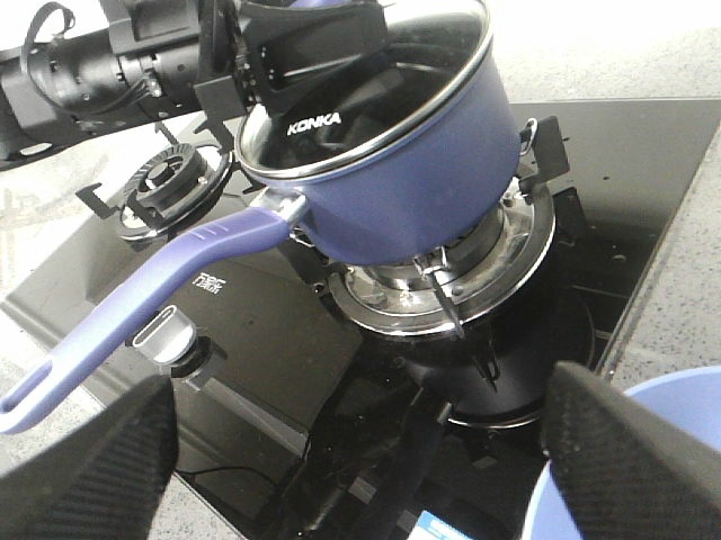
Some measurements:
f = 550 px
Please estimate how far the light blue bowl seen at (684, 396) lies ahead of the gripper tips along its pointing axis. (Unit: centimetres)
8.0 cm.

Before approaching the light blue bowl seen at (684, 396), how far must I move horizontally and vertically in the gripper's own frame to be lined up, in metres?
Right by 0.122 m, down by 0.053 m.

